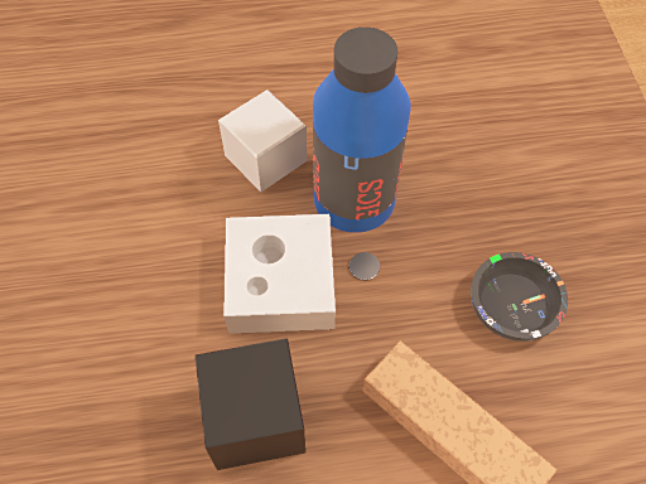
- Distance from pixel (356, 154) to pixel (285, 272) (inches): 3
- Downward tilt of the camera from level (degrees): 60
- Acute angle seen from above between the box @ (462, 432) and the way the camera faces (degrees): 48
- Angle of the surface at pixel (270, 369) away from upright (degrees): 90
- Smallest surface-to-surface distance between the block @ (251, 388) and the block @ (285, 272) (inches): 1
